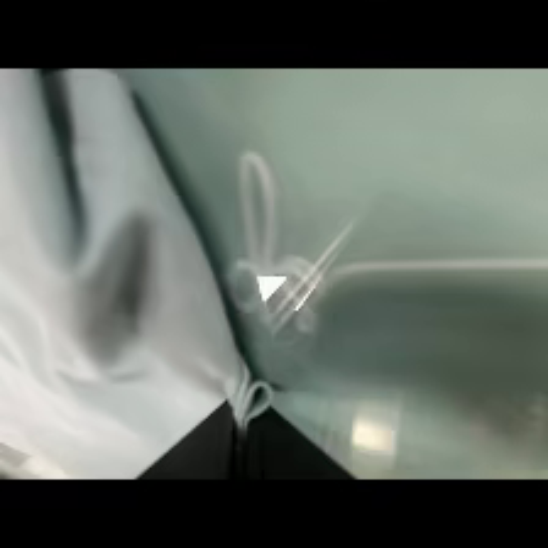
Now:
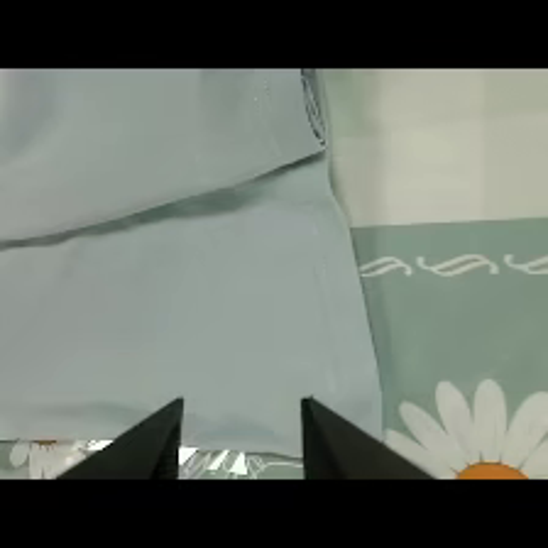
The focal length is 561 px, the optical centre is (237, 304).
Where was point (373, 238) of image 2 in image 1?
out of view
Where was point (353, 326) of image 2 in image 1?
out of view
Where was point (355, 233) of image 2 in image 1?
out of view
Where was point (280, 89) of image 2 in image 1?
out of view
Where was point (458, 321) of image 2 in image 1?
out of view
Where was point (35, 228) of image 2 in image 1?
out of view
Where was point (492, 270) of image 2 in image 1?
out of view
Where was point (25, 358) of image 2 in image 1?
out of view
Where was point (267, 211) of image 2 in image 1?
out of view
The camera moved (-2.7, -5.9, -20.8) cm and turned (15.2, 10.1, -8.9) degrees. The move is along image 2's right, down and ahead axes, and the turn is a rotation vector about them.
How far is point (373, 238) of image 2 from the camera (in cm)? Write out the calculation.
Same point in image 1: out of view, so can't triangulate
Depth by eye: about 26.0 cm
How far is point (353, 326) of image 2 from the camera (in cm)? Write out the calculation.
Same point in image 1: out of view, so can't triangulate
Depth by eye: about 27.9 cm
